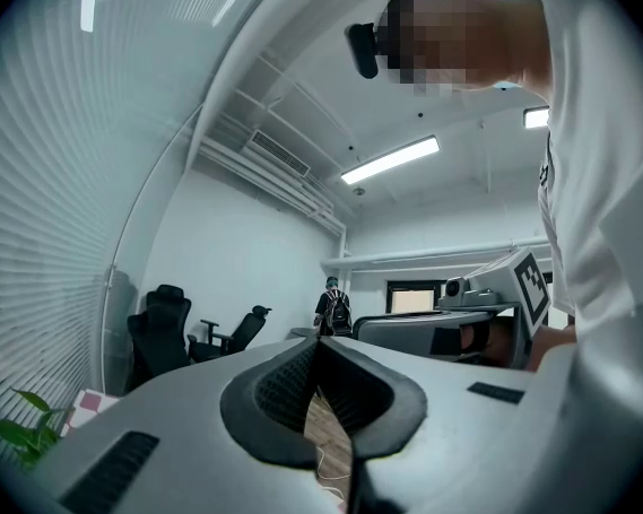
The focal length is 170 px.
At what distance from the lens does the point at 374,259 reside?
9.152 ft

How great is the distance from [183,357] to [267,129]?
2.989m

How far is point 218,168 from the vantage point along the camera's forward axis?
85.99 inches

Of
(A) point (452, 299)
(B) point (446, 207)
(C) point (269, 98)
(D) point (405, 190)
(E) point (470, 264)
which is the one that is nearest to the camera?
(A) point (452, 299)

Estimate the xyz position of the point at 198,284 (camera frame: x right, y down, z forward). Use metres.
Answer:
(-1.620, 0.366, 1.921)

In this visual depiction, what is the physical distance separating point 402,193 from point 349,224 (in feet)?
4.376

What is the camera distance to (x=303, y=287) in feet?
10.681

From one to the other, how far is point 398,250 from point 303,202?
6.315 feet

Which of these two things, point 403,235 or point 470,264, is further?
point 403,235

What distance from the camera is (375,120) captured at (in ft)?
6.154

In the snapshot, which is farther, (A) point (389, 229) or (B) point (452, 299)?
(A) point (389, 229)

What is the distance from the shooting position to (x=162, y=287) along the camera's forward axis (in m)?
1.547

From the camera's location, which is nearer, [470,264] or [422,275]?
[470,264]

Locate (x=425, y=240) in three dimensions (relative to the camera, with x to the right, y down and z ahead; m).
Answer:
(1.813, -0.290, 2.698)

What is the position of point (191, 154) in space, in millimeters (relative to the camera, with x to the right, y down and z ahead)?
(-1493, -1188, 1468)

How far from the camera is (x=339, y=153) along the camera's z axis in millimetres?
2492

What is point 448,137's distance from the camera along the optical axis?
1.617m

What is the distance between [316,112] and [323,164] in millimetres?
928

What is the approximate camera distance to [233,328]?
7.295 ft

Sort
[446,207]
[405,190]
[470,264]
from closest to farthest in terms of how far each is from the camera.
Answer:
[470,264], [446,207], [405,190]

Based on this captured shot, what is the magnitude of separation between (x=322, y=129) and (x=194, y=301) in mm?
2975

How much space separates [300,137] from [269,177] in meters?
0.796

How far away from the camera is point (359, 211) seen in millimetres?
3757
